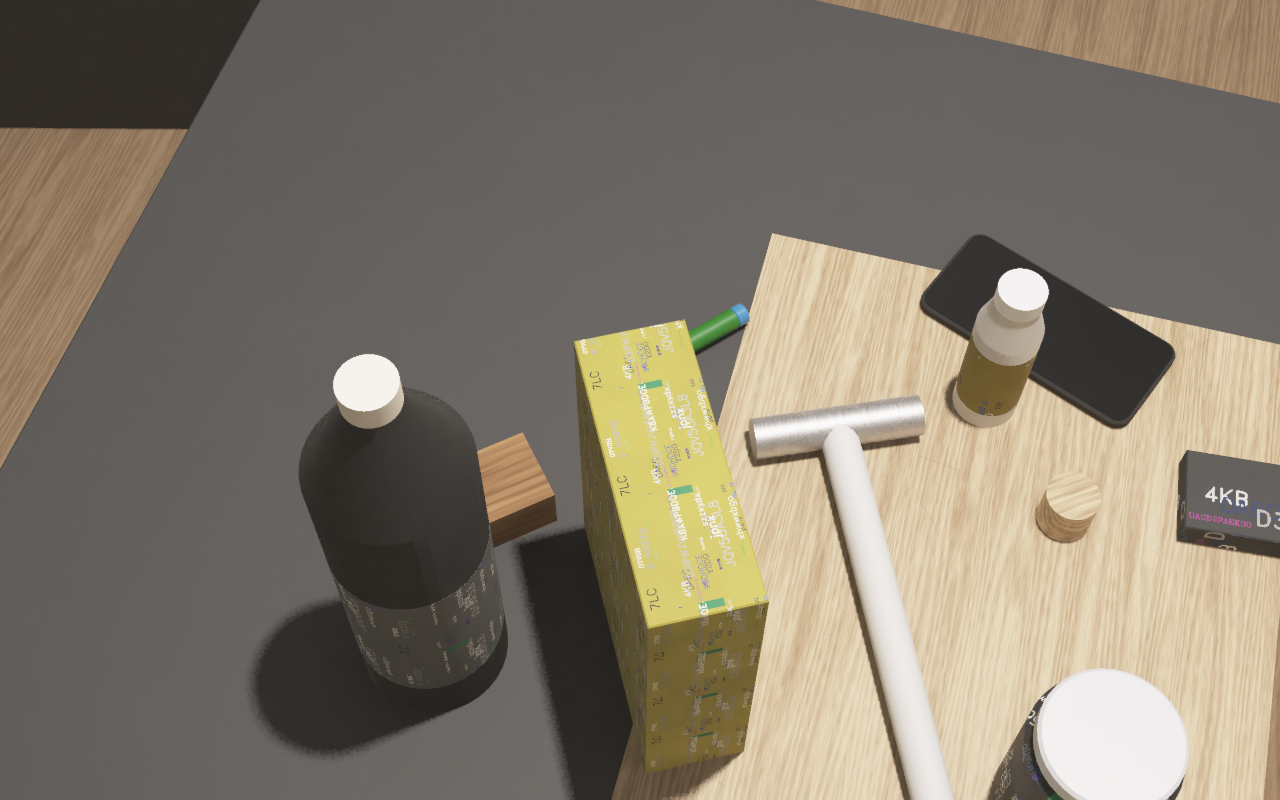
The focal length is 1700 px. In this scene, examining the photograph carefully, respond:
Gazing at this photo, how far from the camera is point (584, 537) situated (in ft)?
3.529

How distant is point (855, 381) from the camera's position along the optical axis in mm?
1132

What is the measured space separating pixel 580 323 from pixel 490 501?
16.6 cm

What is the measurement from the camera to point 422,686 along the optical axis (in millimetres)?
979

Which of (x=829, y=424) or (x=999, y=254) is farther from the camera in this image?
(x=999, y=254)

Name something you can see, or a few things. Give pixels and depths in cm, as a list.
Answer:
- bottle [407, 537]: 81.6 cm
- hammer [871, 560]: 103.8 cm

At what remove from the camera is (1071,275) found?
1177 millimetres

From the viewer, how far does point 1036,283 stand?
1015 millimetres

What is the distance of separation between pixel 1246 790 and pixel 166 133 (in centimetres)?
170.0

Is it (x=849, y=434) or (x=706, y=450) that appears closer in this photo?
(x=706, y=450)

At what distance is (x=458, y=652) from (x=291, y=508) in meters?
0.194

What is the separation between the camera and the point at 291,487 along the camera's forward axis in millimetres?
1093

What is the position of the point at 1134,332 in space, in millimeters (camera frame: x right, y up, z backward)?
(331, 45, -1142)

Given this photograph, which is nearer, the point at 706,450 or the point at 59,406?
the point at 706,450

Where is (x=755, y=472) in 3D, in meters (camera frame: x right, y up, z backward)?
(0.074, -0.047, -1.097)

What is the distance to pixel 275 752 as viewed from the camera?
100.5cm

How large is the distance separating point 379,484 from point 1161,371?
1.883 ft

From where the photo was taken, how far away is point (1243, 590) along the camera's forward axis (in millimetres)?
1056
